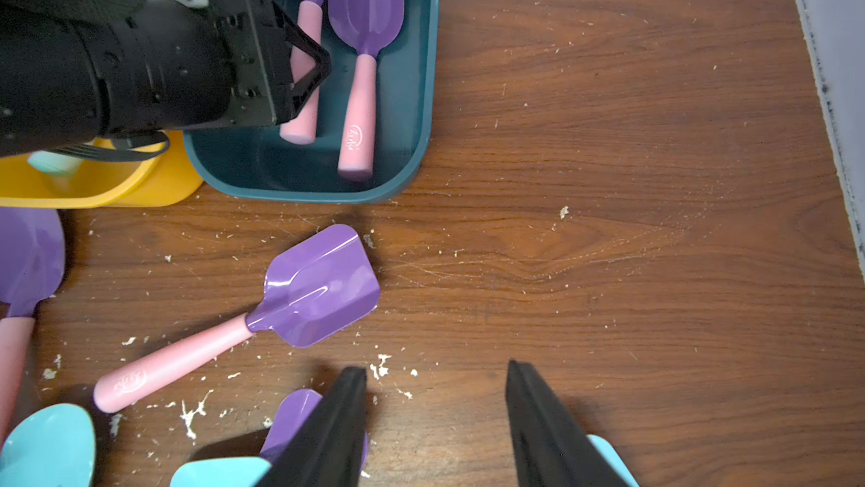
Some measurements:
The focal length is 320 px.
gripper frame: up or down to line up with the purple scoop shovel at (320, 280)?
down
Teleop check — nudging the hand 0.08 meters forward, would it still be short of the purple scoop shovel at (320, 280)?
yes
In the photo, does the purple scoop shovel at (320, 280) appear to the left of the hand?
yes
